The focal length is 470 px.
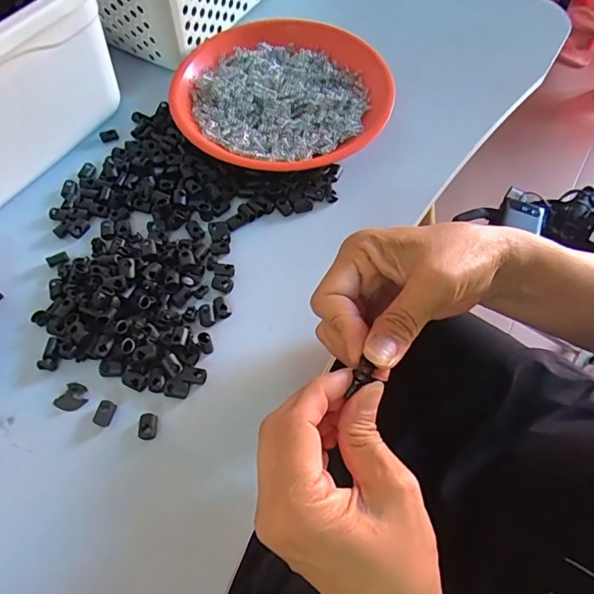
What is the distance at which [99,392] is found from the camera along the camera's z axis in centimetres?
30.3

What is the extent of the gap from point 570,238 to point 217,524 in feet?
2.546

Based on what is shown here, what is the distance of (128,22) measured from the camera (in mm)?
426

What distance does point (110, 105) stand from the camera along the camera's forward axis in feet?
1.393

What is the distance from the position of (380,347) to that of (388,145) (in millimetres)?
616

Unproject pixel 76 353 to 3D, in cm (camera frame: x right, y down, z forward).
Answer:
(-14.7, 3.8, 31.2)

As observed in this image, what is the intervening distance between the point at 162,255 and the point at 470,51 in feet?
1.654

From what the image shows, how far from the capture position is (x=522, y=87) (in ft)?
2.061

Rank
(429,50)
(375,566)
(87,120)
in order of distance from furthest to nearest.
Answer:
(429,50) → (87,120) → (375,566)

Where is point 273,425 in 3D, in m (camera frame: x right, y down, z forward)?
(-0.012, 0.064, 0.232)

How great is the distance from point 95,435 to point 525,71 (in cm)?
64.7

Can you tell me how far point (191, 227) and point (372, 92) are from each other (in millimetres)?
207

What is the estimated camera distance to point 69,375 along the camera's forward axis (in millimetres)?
309

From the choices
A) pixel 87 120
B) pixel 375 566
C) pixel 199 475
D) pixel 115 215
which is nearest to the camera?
pixel 375 566

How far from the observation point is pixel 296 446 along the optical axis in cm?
20.9

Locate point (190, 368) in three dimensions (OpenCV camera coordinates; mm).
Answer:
(-70, 47, 309)

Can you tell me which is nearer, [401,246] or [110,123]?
[401,246]

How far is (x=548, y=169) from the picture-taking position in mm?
1450

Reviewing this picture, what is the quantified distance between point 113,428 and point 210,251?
0.143 metres

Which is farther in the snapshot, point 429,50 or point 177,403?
point 429,50

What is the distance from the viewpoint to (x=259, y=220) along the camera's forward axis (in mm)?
376

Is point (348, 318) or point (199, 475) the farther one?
point (199, 475)

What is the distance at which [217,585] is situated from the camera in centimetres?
25.5
